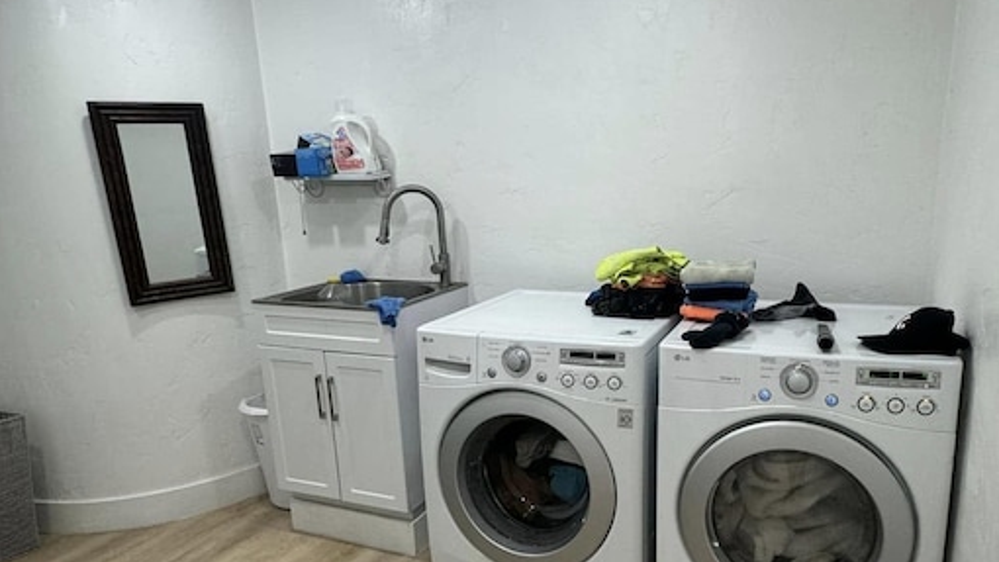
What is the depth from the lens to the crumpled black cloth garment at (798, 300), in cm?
179.0
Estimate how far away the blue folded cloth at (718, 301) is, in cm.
190.2
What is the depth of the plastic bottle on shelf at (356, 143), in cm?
255.7
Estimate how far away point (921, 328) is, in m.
1.418
